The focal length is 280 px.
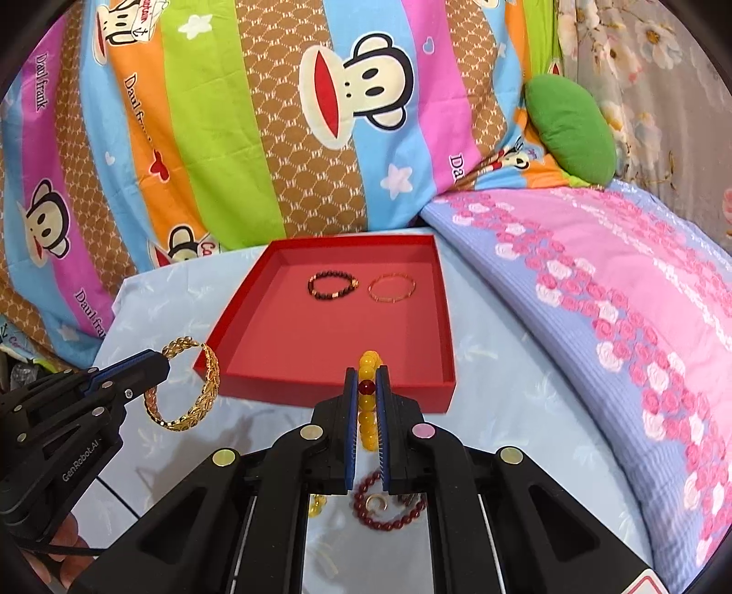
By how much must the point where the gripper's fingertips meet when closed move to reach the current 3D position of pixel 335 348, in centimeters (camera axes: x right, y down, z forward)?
(-3.6, 0.8, 17.4)

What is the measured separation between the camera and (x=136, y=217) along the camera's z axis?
0.384 m

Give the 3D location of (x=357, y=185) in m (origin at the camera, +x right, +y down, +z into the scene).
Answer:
(-0.015, -0.195, 0.425)

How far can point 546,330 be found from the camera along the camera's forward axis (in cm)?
25.2

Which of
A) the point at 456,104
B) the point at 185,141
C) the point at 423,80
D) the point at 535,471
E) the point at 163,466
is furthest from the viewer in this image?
the point at 456,104

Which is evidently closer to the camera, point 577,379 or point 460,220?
point 577,379

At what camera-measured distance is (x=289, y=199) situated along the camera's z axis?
42.4 cm

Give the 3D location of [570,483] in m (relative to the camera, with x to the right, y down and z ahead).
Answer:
(0.172, 0.150, 0.159)

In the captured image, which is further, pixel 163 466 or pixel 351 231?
pixel 351 231

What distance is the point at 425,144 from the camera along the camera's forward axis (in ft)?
1.408

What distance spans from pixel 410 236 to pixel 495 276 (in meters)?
0.127

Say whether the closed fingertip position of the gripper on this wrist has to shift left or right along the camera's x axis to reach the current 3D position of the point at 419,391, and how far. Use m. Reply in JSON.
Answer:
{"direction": "right", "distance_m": 0.039}

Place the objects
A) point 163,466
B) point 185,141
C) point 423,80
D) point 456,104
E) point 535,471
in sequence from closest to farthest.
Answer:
point 535,471 → point 163,466 → point 185,141 → point 423,80 → point 456,104

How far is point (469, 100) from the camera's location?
0.417 metres

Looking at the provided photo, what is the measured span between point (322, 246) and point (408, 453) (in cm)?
36.9

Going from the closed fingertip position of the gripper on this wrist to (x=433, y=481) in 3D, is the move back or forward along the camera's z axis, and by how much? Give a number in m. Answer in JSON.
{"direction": "back", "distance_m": 0.076}

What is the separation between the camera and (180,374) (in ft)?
0.955

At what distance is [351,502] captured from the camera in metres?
0.184

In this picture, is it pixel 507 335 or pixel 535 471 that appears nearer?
pixel 535 471

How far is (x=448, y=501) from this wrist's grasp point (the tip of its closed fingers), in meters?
0.085

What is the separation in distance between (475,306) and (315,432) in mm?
301

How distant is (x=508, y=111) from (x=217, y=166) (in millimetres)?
606

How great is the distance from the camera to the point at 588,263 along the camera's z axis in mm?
315

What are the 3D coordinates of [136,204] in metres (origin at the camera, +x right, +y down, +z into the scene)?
(-0.431, -0.191, 0.372)

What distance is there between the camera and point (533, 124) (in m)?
0.556

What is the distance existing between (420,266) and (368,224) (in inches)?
5.27

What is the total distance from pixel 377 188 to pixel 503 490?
0.450 meters
